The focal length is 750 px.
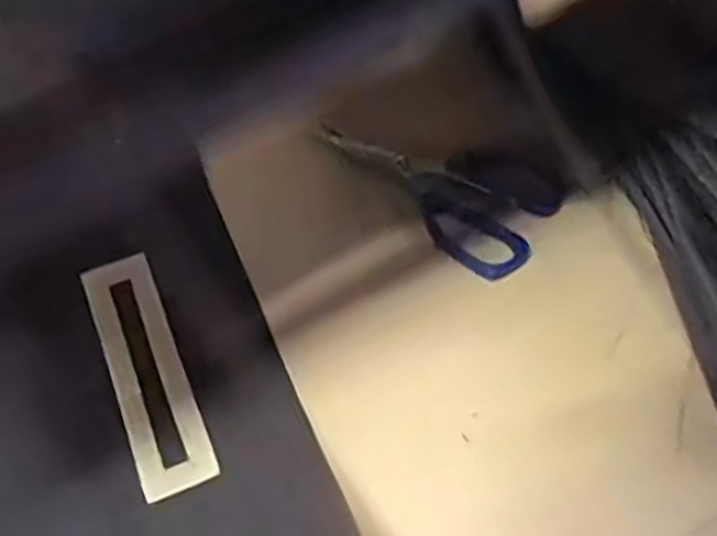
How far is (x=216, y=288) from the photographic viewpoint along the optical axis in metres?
0.476

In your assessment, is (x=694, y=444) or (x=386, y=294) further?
(x=386, y=294)

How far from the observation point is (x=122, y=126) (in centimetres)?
52.2

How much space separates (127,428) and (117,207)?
0.508ft

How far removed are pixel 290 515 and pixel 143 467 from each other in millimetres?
87

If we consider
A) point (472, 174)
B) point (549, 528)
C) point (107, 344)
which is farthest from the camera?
point (472, 174)

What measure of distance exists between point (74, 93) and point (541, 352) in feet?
1.165

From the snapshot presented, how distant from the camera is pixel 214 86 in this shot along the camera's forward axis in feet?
1.789

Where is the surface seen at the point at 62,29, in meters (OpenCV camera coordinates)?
(-0.201, -0.162, 0.506)

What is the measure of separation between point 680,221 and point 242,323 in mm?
265

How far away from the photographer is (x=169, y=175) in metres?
0.515

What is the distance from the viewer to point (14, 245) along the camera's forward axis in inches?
19.27

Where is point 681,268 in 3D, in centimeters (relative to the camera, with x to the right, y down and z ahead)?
(18.4, 0.0, 42.6)

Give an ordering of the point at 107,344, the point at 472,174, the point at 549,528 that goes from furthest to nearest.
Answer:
1. the point at 472,174
2. the point at 107,344
3. the point at 549,528

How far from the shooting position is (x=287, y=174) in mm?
522

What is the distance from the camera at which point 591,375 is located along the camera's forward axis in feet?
1.436

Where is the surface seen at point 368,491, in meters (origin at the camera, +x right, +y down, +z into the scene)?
(0.006, 0.122, 0.407)

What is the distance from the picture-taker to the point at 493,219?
1.616 feet

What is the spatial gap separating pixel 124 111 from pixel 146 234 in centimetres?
9.5

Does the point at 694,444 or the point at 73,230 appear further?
the point at 73,230

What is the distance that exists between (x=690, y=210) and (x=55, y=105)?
410mm

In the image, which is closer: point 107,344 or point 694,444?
point 694,444

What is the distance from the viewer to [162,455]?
1.381ft
